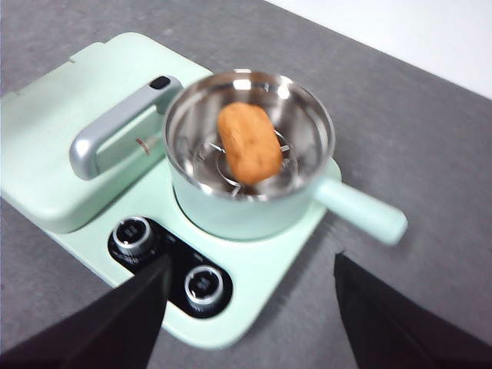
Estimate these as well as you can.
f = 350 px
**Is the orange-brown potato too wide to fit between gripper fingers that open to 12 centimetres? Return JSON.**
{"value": false}

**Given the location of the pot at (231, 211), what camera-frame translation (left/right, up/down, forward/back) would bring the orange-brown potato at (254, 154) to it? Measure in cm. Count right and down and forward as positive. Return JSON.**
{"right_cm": -1.9, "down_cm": 5.0, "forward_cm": -1.5}

